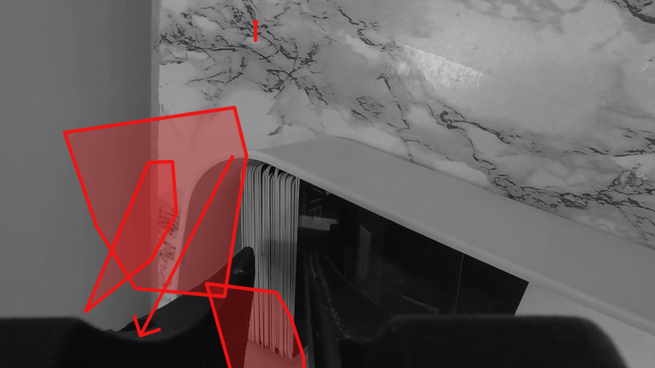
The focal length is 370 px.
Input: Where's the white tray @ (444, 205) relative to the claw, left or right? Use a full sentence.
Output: To bring the tool in line with the white tray @ (444, 205), nudge it right.
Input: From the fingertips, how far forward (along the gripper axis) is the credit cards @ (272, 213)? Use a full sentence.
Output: Only counting the approach direction, the credit cards @ (272, 213) are forward of the fingertip plane by 0.013 m.
